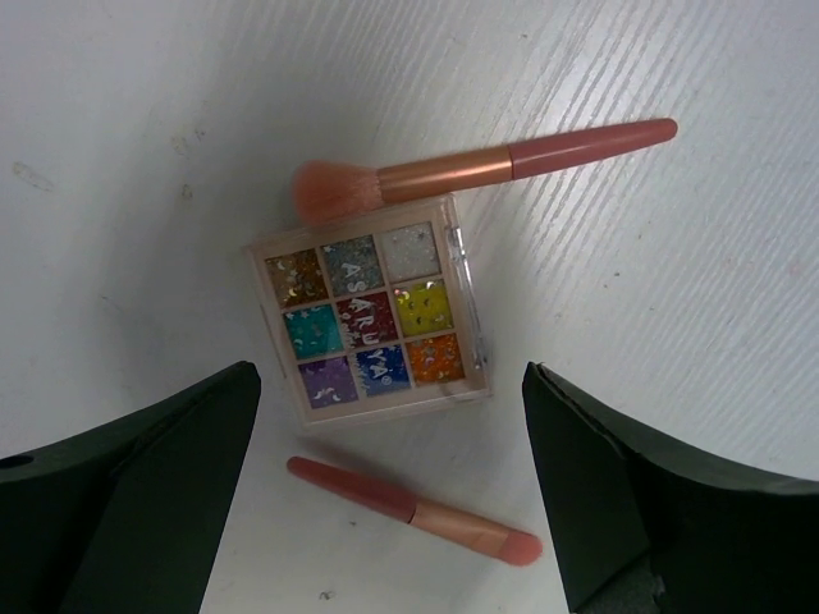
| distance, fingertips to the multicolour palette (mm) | 25 |
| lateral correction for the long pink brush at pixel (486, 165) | right |
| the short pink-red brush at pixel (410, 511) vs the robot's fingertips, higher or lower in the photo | lower |
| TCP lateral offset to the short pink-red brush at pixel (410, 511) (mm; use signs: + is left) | -7 |
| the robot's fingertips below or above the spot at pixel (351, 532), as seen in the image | above |
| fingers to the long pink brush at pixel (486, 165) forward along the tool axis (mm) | 48 |
